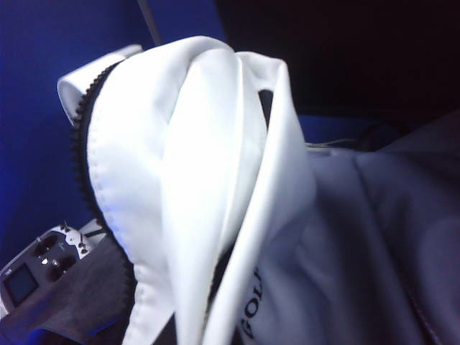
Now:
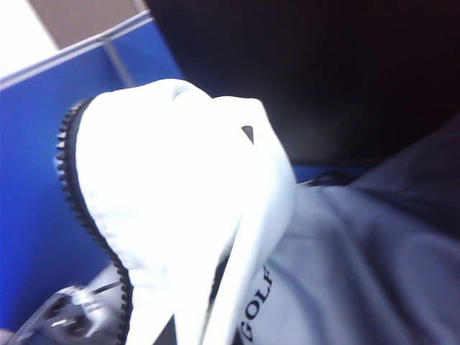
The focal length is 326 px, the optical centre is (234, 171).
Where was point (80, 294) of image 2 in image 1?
[74, 234]
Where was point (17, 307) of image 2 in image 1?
[7, 241]
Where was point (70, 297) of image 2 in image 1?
[65, 235]
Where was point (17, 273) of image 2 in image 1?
[8, 205]
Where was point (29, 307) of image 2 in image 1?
[19, 242]
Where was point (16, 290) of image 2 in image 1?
[7, 222]
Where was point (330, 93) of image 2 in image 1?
[399, 17]
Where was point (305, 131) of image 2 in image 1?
[352, 69]
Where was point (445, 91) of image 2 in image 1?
out of view
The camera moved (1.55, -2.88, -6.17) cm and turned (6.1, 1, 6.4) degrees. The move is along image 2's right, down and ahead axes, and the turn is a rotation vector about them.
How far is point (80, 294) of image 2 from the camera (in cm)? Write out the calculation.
Match in image 1: (74, 234)
Lens distortion: small
Corrected for the turn = (74, 234) rotated by (-6.1, -1, -6.4) degrees = (72, 290)
Disparity in x = 72 - 80 = -8 px, too small to triangulate
Depth by eye ≈ 64.6 cm
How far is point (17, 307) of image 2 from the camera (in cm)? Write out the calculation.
Match in image 1: (7, 241)
Lens distortion: small
Corrected for the turn = (7, 241) rotated by (-6.1, -1, -6.4) degrees = (2, 306)
Disparity in x = 2 - 17 = -15 px
Pixels from centre = 2 - 234 = -232 px
Depth = (focal length · move right - pixels from centre · move ahead) / disparity = (326 · 1.55 - (-232) · (-6.17)) / (-15) = (505.3 - 1431.44) / (-15) = -926.14 / (-15) = 61.7 cm
